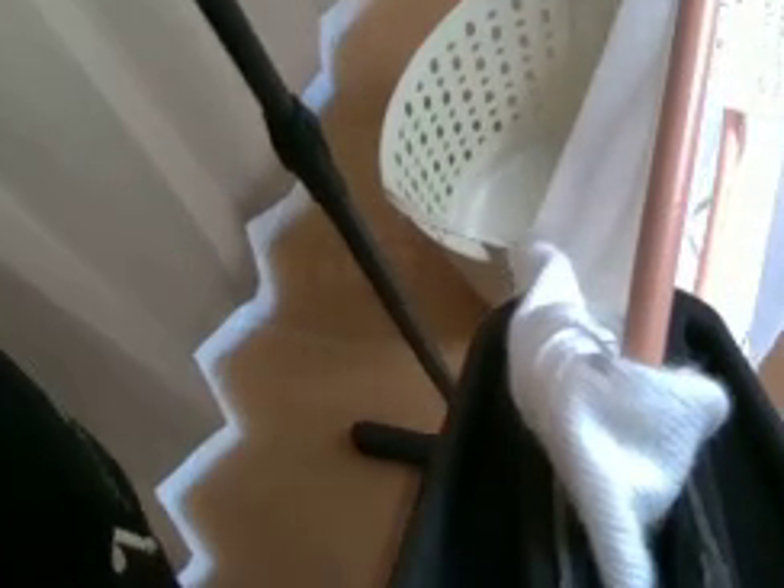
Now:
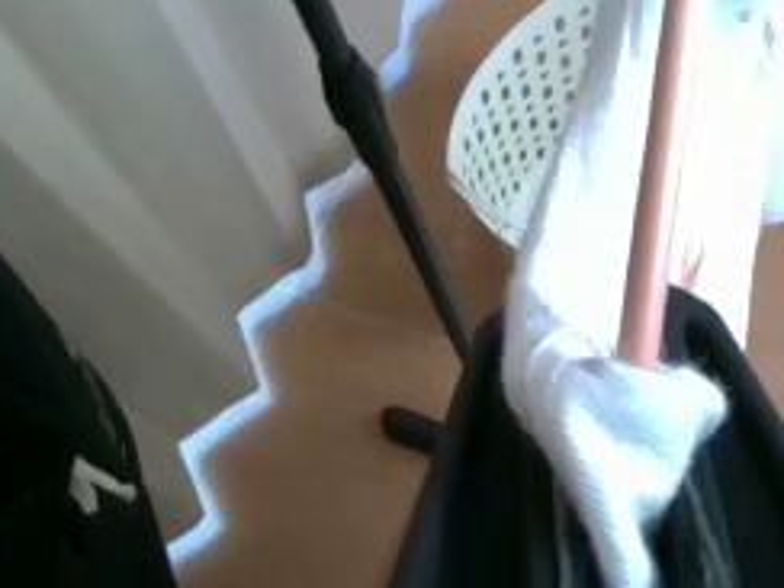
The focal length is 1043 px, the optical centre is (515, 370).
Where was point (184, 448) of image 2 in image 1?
[161, 492]
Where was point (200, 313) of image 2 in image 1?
[158, 356]
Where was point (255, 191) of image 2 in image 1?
[196, 231]
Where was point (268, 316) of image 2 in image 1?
[225, 351]
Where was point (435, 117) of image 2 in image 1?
[365, 136]
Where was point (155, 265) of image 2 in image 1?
[110, 318]
